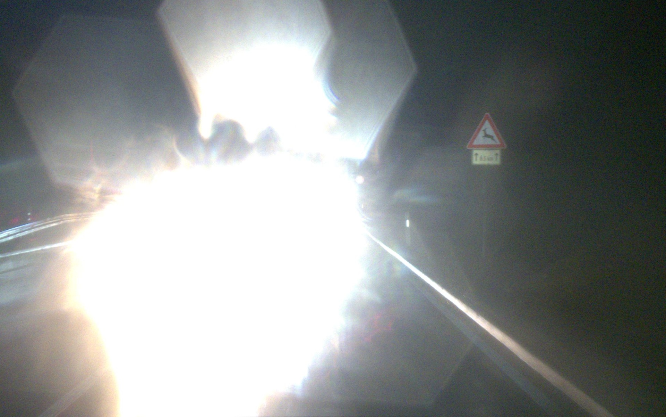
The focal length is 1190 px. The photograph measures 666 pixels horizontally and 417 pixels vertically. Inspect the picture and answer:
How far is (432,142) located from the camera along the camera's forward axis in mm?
24430

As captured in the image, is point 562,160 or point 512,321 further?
point 562,160

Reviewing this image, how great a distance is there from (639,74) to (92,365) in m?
13.2

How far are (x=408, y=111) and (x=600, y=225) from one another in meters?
4.95

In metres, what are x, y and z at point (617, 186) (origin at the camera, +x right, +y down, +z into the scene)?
(5.56, -0.35, 23.05)

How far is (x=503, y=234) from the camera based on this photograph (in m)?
24.3

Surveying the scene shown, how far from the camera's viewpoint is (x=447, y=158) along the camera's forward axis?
80.0ft

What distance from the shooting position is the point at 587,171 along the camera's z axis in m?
26.3

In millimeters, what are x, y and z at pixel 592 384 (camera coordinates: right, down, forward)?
(2048, 1395, 9279)

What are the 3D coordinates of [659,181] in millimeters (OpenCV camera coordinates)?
(5688, -392, 20529)

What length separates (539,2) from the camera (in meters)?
29.0

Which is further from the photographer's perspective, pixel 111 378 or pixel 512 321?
pixel 512 321

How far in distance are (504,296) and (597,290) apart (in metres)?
1.59

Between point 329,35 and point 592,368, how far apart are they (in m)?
34.1

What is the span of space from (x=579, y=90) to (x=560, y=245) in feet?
12.5

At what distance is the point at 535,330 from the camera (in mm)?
12808

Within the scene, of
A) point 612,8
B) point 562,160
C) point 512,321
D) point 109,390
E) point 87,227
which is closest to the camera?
point 109,390

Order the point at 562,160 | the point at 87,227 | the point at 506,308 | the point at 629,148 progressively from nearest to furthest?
1. the point at 506,308
2. the point at 629,148
3. the point at 562,160
4. the point at 87,227

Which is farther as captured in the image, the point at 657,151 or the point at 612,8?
the point at 612,8

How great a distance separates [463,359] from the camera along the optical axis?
24399mm

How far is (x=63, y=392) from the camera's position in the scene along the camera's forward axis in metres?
8.92

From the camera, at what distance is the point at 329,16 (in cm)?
4420

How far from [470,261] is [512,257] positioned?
1.43 metres
